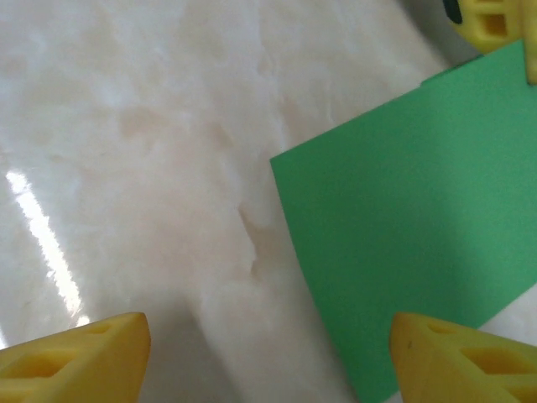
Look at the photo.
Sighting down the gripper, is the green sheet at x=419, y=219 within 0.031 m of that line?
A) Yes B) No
B
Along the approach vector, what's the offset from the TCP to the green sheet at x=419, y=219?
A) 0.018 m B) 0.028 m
B
